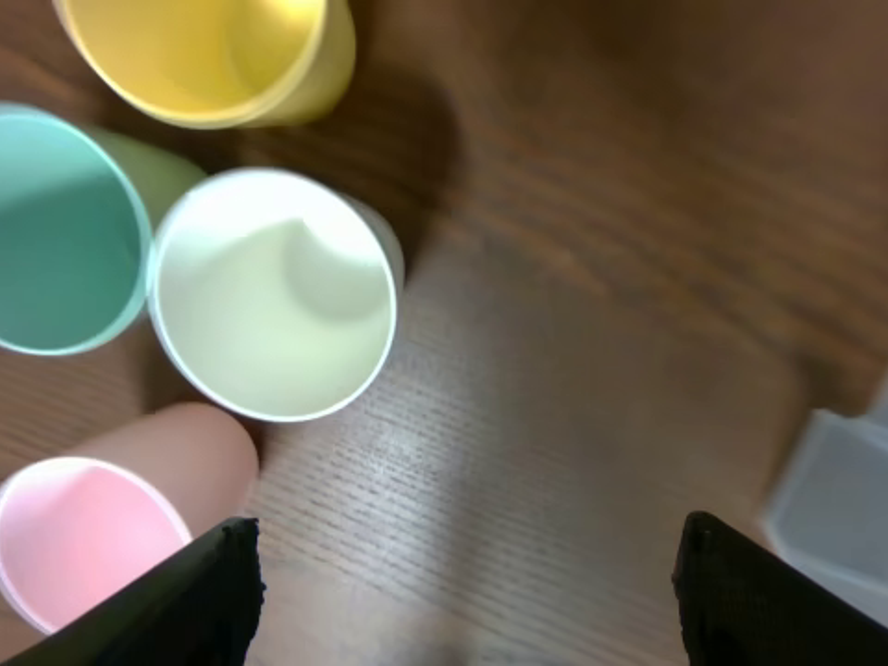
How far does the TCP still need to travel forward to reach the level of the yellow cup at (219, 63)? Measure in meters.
0.189 m
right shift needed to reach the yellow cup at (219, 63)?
no
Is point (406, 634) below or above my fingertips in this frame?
below
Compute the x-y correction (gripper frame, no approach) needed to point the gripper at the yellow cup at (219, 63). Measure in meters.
left 0.094 m, then up 0.064 m
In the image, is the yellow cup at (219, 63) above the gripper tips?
yes
